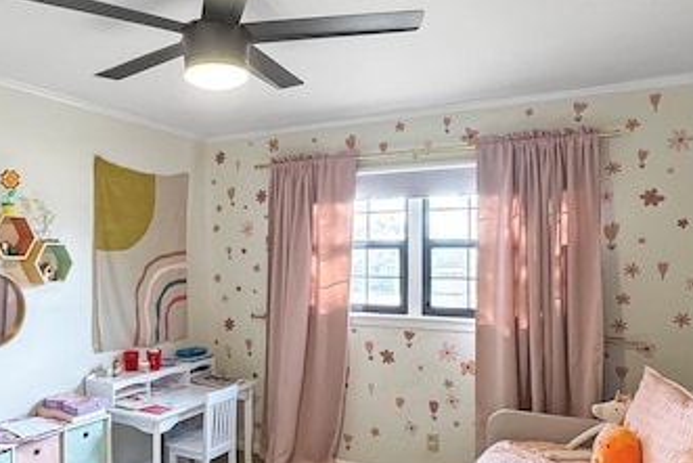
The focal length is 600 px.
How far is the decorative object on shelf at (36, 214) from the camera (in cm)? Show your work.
Edge pixels: (28, 195), (52, 236)
True span ≈ 25.8 cm
Span in pixels = sqrt((52 - 28)^2 + (236 - 195)^2) = 48 px
Depth = focal length * true span / span in pixels = 600 * 25.8 / 48 = 322.5 cm
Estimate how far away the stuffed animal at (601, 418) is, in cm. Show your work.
Edge pixels: (565, 445), (630, 400)
True span ≈ 36.9 cm
Span in pixels = sqrt((630 - 565)^2 + (445 - 400)^2) = 79 px
Depth = focal length * true span / span in pixels = 600 * 36.9 / 79 = 280.3 cm
